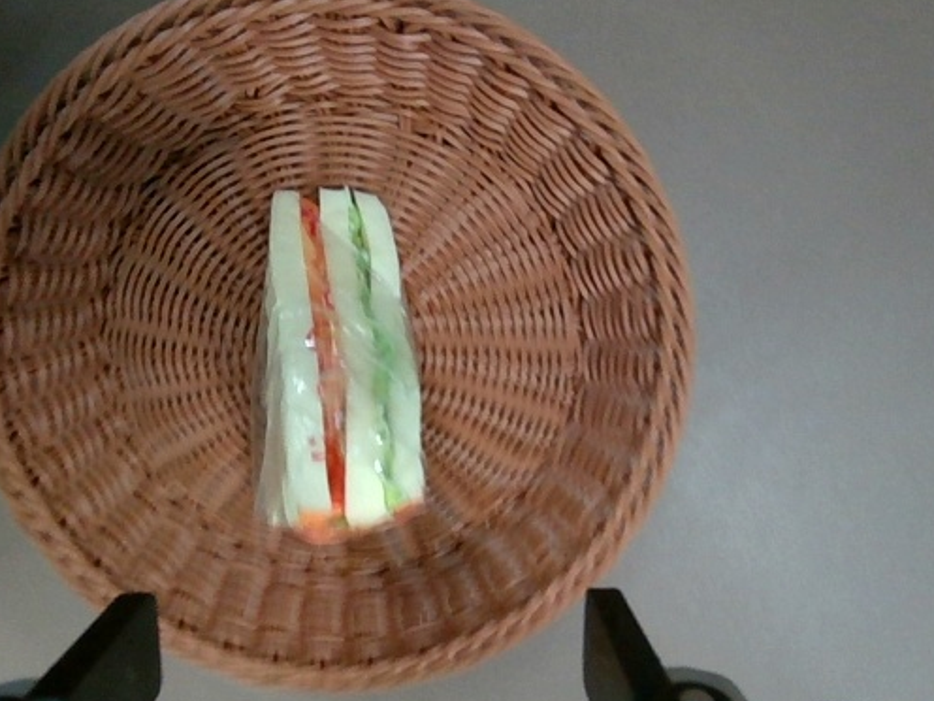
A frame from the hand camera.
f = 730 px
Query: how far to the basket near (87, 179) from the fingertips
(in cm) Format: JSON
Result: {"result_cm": 23.1}
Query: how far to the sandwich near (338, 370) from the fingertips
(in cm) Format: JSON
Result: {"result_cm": 10.6}
